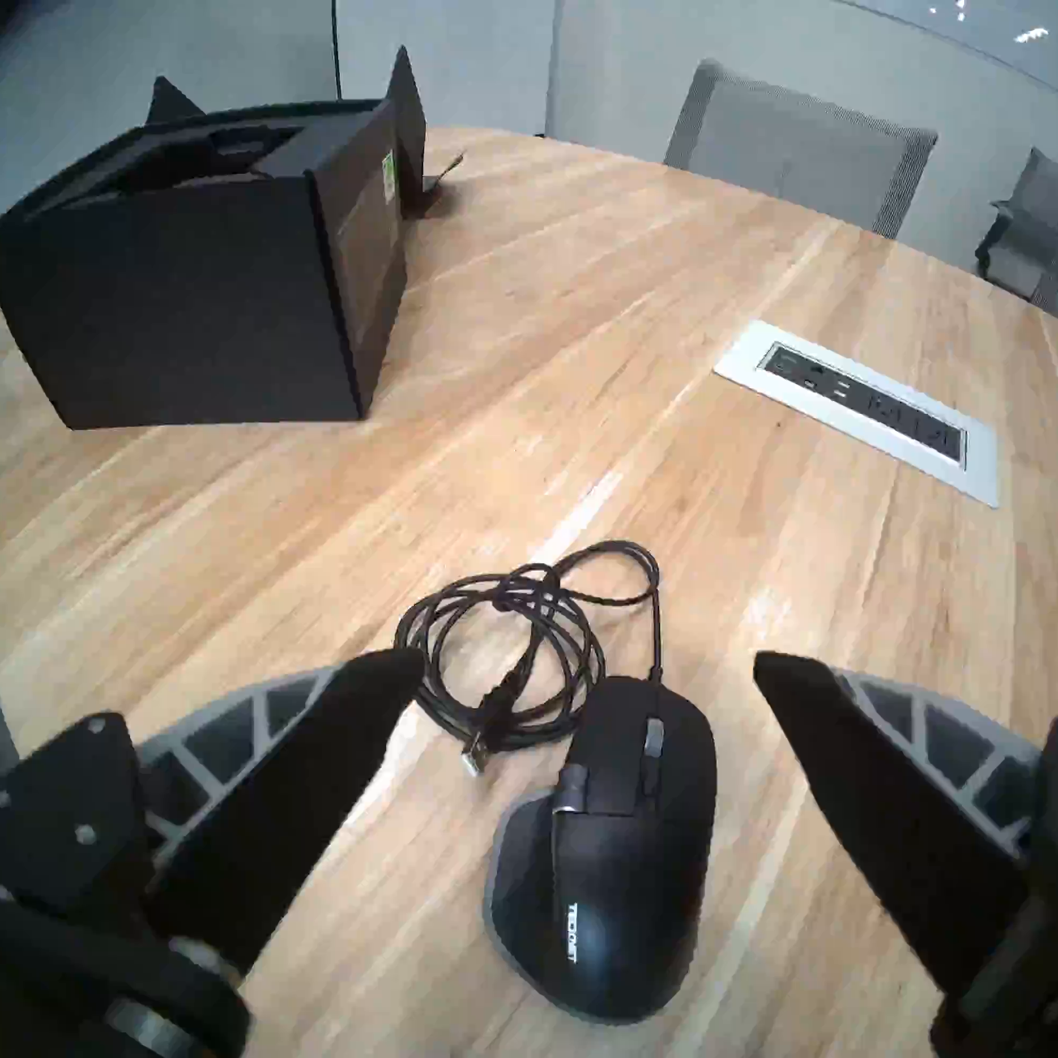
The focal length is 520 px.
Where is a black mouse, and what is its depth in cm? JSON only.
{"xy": [602, 857], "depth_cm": 15.6}
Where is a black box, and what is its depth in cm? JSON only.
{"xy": [208, 270], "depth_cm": 24.2}
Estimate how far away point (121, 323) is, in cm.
25.2
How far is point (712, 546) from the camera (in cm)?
30.1
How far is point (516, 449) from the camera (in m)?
0.33
